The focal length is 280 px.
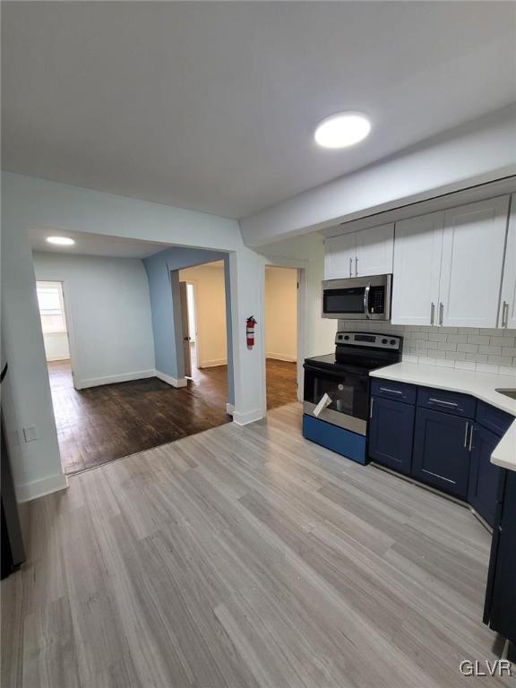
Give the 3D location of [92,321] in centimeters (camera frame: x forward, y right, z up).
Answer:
(525, -310, 43)

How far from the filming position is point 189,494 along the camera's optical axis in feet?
7.45

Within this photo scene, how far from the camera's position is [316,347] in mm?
4273

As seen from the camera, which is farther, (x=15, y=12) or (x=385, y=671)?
(x=385, y=671)

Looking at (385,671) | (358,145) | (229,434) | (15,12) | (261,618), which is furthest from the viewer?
(229,434)

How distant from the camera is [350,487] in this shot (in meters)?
2.30

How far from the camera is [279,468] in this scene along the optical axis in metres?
2.58

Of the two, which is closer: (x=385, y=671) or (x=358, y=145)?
(x=385, y=671)

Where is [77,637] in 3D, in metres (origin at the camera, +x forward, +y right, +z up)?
(1.29, -0.84, -1.36)

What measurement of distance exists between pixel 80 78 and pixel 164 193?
1291mm

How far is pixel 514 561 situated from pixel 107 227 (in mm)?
3296

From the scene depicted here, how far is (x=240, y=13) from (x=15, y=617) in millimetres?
2755

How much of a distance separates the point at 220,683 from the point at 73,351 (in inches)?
206

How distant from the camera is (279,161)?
76.9 inches

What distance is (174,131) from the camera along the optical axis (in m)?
1.59

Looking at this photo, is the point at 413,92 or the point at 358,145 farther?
the point at 358,145

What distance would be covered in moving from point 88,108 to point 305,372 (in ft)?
8.45

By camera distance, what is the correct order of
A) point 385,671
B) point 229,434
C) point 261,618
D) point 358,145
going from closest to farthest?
point 385,671 → point 261,618 → point 358,145 → point 229,434

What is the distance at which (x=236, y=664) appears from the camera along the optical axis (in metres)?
1.19

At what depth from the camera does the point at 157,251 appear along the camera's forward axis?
4.95 m

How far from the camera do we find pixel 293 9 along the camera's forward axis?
0.95 metres

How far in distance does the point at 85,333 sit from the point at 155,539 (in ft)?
14.6

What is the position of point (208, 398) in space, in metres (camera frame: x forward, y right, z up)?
(4.59, -0.82, -0.89)
